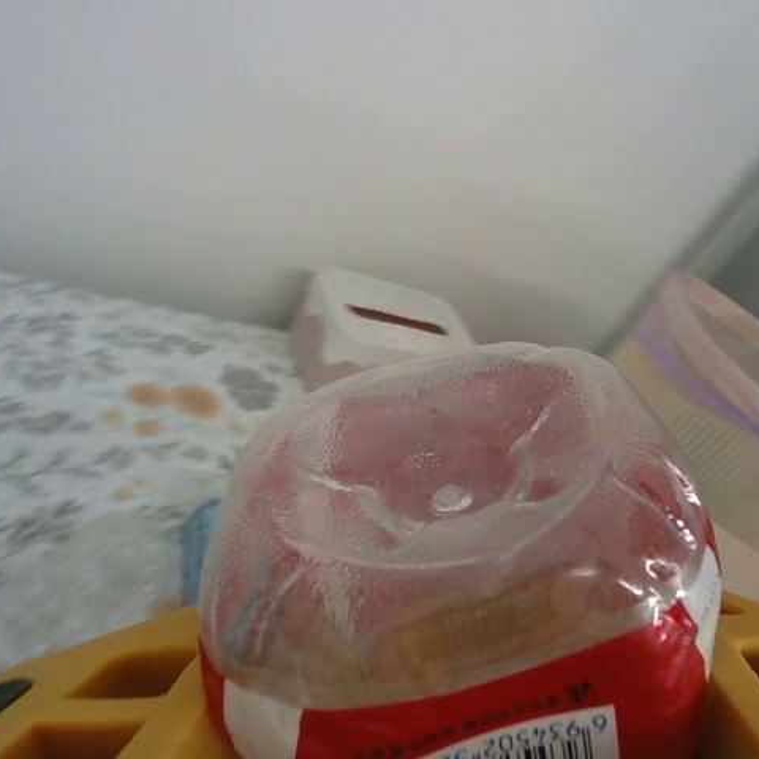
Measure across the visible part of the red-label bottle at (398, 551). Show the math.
Real size ≈ 5.5 cm
Edge pixels: (209, 551), (715, 551)
Apparent size = 715 − 209 = 506 px
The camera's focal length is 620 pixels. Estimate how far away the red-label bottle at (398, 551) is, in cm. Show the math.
Depth = focal length × real size / apparent size = 620 × 5.5 / 506 = 6.7 cm
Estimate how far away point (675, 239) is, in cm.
92.7
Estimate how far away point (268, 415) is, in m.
0.586
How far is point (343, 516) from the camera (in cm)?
6.8
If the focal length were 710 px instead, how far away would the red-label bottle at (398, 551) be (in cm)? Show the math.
Depth = focal length × real size / apparent size = 710 × 5.5 / 506 = 7.7 cm
